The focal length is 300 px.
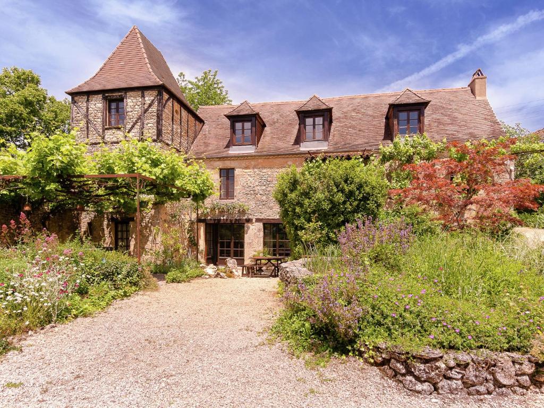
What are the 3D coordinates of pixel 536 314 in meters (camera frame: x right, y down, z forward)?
(3.04, 1.27, 3.42)

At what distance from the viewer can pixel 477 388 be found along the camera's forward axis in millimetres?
3014

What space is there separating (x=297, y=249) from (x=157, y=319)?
3.91 metres

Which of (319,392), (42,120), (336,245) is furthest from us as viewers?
(42,120)

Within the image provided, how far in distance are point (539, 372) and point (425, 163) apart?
6476 mm

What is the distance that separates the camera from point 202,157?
12.1 metres

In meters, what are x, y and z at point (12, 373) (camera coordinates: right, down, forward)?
(-2.86, 1.87, 3.29)

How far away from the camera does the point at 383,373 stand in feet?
10.8

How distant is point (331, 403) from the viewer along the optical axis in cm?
284

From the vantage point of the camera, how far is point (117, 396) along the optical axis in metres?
2.91

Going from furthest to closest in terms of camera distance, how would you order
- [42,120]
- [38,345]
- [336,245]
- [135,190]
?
[42,120]
[135,190]
[336,245]
[38,345]

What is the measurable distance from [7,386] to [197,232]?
358 inches

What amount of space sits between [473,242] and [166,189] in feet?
26.1

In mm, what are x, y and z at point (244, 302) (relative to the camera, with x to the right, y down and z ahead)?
(-586, 2070, 6258)

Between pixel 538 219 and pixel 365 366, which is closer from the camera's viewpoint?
pixel 365 366

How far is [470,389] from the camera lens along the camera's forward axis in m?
3.02

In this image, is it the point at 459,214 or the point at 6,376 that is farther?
the point at 459,214

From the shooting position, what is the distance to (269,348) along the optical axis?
395 cm

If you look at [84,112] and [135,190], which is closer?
[135,190]

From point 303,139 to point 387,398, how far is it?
9.90 m

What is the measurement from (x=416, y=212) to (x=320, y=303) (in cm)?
620

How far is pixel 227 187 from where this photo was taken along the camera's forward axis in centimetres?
1210

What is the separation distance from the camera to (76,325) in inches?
184
